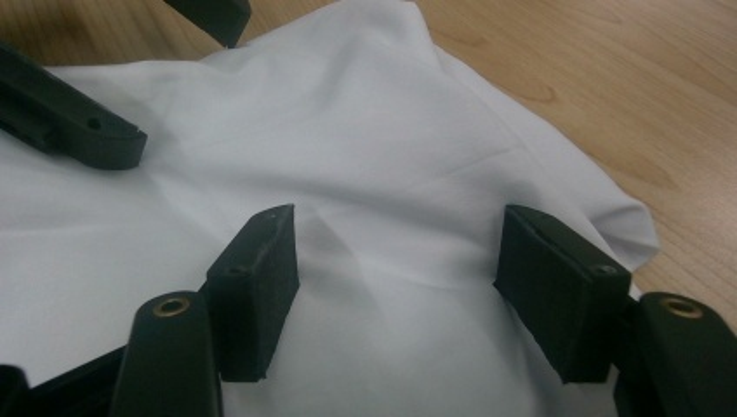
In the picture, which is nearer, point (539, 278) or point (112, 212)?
point (539, 278)

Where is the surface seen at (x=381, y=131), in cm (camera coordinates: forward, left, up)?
(9.8, -0.4, 2.0)

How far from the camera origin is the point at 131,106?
0.115 metres

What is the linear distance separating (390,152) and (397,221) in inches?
0.70

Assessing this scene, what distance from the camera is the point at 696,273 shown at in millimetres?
109

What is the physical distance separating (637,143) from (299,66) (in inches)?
4.81

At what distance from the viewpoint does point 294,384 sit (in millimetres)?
78

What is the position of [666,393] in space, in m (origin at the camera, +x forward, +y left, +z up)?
(0.049, -0.039, -0.024)

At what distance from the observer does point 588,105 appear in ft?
0.477

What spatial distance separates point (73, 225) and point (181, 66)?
2.31 inches

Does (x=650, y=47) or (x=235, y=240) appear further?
(x=650, y=47)

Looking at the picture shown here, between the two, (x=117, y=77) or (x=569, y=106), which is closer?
(x=117, y=77)

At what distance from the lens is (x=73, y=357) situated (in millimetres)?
83

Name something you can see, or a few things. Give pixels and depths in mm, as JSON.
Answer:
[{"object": "cloth", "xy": [383, 157], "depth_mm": 96}]

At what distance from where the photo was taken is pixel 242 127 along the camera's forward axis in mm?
108

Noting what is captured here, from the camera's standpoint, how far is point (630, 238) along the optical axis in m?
0.094

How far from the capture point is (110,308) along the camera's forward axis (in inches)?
3.45

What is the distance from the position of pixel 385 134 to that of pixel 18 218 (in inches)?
3.84
